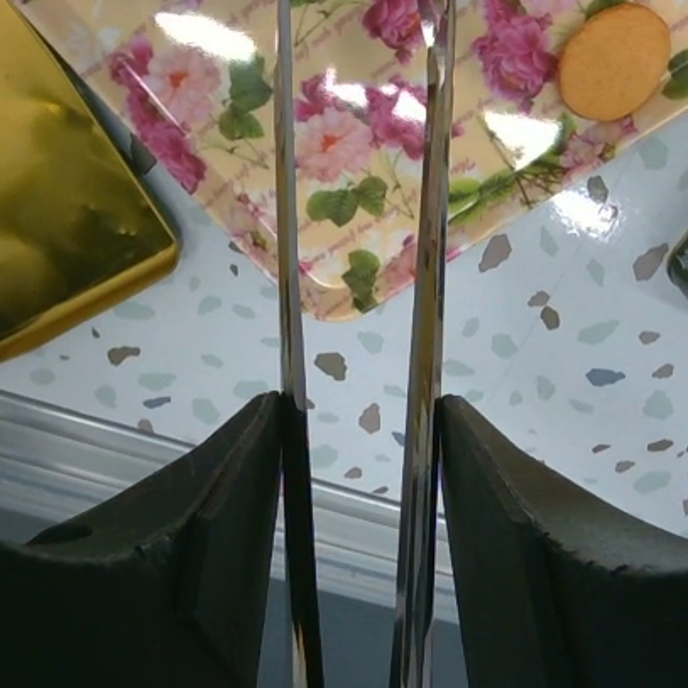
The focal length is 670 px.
Compared with panning right, does panning the camera left carry more or less chance of the floral tray seen at (156, 4) blocking the middle of the view? more
Using clock directions with 12 straight ahead, is the floral tray seen at (156, 4) nearer 9 o'clock or 3 o'clock for someone in front of the camera facing it? 3 o'clock
